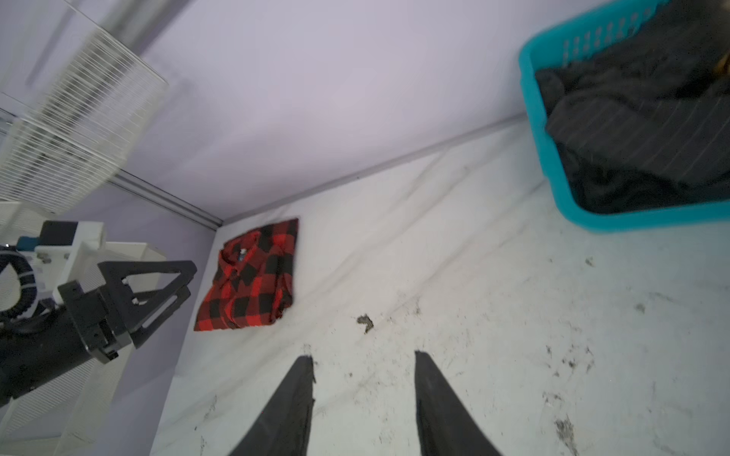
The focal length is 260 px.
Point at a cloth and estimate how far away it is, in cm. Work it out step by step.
Location: (249, 296)
Edge pixels: (242, 327), (249, 231)
Size in the image = √((249 − 242)² + (327 − 231)²) = 96 px
Real size ≈ 19.1 cm
Depth = focal length × real size / size in the image = 260 × 19.1 / 96 = 51.7 cm
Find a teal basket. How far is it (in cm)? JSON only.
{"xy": [571, 41], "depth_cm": 32.0}
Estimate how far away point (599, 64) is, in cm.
29.5
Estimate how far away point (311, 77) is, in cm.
39.0
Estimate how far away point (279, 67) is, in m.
0.377
